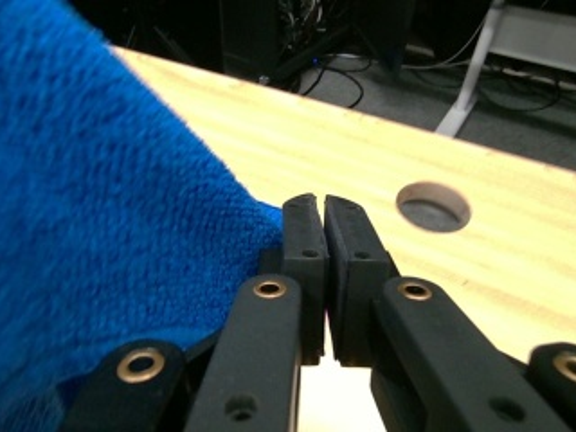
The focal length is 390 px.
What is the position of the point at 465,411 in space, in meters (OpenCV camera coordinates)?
(0.021, 0.023, 0.046)

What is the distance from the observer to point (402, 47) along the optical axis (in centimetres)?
133.8

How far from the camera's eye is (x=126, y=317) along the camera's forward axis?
8.1 cm

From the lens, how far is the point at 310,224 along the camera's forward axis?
0.309ft

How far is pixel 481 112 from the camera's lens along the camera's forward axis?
149.7cm

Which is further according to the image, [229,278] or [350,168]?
[350,168]

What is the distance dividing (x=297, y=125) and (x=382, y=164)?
84 millimetres

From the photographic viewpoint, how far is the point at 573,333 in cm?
20.3

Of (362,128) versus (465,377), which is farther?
(362,128)

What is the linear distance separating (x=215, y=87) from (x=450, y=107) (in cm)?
137.7

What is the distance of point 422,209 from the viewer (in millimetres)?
269

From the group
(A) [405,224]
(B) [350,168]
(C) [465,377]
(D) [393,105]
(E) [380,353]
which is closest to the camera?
(C) [465,377]

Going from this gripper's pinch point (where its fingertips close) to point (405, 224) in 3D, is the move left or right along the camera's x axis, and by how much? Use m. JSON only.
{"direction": "right", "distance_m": 0.069}

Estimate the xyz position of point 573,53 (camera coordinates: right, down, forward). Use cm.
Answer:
(87.8, -50.2, 119.5)

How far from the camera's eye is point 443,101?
155.6cm

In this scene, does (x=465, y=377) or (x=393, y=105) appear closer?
(x=465, y=377)

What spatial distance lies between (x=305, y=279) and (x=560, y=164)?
4.966 feet

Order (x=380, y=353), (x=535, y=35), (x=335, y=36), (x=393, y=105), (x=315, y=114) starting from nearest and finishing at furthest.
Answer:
(x=380, y=353), (x=315, y=114), (x=535, y=35), (x=393, y=105), (x=335, y=36)

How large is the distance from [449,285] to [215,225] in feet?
0.586

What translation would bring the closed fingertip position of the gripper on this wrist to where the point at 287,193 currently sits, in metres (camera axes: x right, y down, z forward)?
(-0.009, -0.023, 0.167)

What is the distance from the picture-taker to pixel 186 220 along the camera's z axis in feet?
0.275

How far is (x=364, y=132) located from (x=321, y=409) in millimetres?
224

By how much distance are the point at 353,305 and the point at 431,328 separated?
0.065ft

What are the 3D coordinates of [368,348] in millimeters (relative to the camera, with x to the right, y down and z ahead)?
(17, 27, 81)

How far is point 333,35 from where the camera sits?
5.695 ft

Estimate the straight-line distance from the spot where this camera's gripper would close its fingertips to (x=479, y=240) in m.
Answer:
0.175

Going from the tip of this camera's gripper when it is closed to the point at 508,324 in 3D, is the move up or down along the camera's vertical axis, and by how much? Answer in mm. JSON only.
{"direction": "down", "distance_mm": 51}
